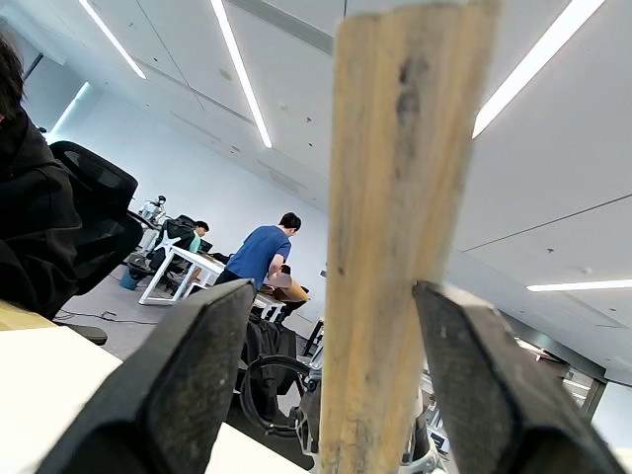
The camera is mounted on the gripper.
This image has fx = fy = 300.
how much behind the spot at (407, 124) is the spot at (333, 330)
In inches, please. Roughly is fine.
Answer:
1 inch more distance.
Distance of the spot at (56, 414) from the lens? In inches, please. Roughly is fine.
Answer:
Approximately 16 inches.
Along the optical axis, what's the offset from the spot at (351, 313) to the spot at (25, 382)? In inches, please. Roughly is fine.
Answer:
Approximately 12 inches.
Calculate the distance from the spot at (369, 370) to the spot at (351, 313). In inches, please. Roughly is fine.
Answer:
It comes to 1 inch.
